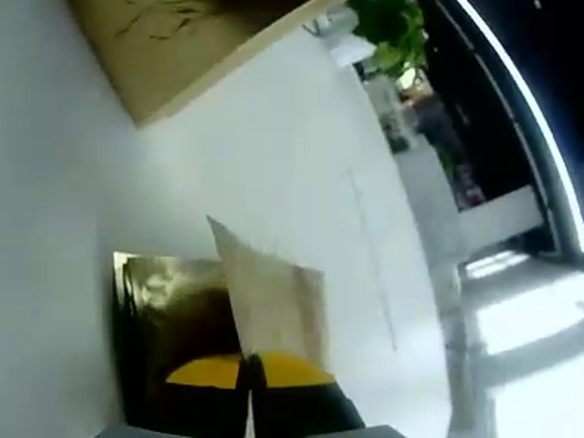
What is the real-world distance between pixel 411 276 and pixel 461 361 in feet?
3.357

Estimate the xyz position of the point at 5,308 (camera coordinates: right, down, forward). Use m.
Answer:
(-0.104, 0.035, 0.076)

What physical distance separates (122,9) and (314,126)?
1.096 ft

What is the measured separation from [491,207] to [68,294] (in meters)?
5.754

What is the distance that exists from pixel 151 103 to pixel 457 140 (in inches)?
225.37

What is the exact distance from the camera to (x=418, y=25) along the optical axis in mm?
699

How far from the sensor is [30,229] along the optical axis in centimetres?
9.5

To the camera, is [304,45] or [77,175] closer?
[77,175]

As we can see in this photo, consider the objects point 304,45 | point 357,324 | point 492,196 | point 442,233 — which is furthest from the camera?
point 492,196

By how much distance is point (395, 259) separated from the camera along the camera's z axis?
58.7 cm

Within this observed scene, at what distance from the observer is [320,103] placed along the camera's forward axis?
514 millimetres

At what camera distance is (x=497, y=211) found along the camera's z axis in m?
4.577

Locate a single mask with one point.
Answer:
(269, 300)

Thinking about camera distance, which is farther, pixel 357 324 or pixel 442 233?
pixel 442 233

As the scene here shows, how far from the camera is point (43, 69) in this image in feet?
0.365

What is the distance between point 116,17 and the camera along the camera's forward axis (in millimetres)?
127

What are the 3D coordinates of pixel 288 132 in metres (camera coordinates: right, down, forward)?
(-0.003, -0.096, 0.345)

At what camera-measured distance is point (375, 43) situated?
2.469ft

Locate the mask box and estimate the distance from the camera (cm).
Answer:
[191,18], 12.1 cm
